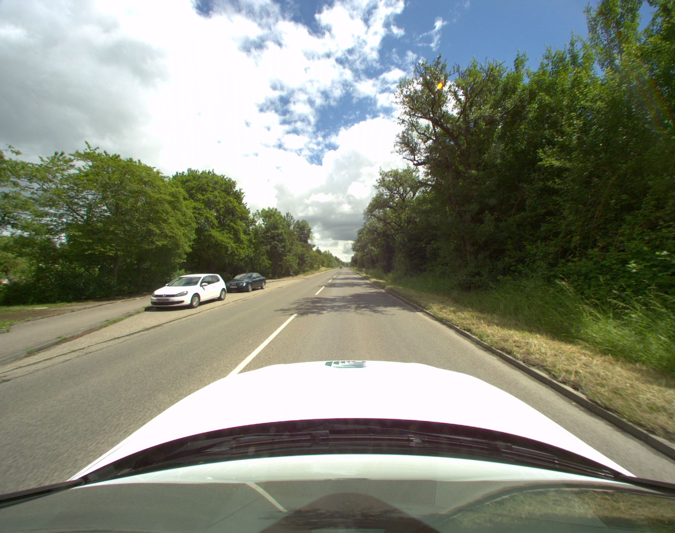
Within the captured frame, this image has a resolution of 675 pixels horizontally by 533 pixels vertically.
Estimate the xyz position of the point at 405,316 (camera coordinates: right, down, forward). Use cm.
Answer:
(190, 151, 757)

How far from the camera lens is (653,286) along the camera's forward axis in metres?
5.13

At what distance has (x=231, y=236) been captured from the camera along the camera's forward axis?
3304 centimetres

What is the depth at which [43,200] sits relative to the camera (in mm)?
16331

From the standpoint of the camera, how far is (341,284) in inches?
871

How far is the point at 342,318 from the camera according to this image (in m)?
7.35

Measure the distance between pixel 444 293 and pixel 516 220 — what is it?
470 centimetres

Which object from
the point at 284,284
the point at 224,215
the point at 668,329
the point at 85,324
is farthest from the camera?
the point at 224,215

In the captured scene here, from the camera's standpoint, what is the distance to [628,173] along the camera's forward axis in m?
6.83

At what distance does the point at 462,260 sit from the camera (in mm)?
11881

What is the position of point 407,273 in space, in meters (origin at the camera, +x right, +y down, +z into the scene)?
(5.48, 0.67, 21.25)

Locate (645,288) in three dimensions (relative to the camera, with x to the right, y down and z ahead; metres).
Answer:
(6.18, 0.48, 5.14)

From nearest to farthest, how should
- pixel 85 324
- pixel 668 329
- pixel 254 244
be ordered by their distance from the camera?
pixel 668 329
pixel 85 324
pixel 254 244

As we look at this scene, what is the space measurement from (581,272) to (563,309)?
2.15m

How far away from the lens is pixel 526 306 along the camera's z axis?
6.83m

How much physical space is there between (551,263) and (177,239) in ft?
80.6

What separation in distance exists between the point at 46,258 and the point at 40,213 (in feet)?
10.8

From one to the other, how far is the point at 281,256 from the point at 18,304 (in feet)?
94.0

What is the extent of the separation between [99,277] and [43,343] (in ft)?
59.9

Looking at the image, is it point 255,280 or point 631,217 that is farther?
point 255,280

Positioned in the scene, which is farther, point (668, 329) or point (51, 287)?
point (51, 287)

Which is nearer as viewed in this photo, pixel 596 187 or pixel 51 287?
pixel 596 187

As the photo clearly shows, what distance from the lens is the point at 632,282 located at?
533 cm
